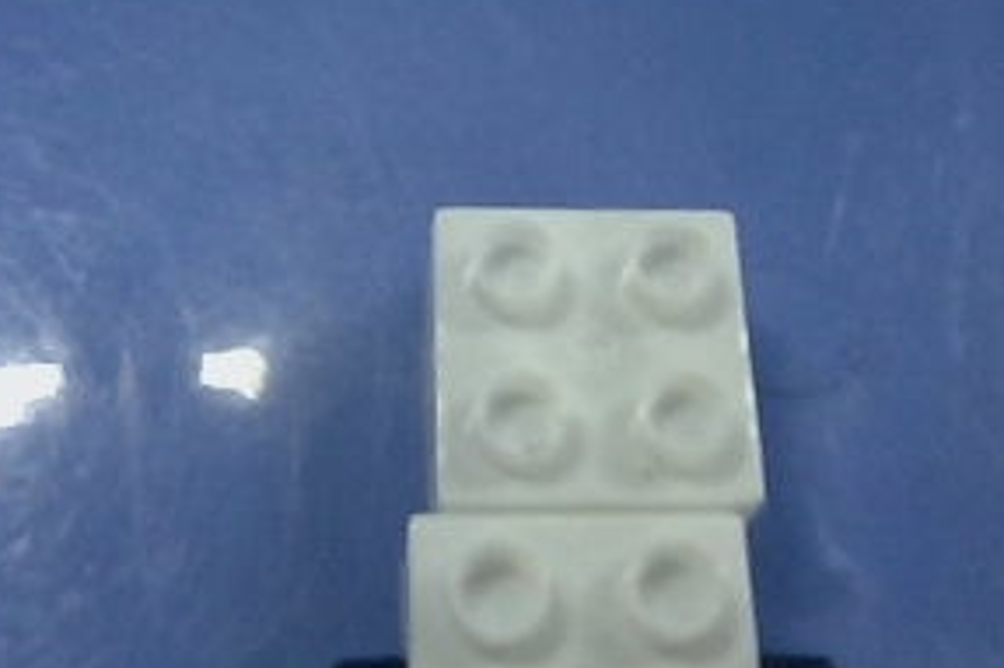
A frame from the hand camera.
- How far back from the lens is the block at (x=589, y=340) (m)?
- 0.163 m.
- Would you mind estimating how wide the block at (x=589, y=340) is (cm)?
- 3.1 cm.
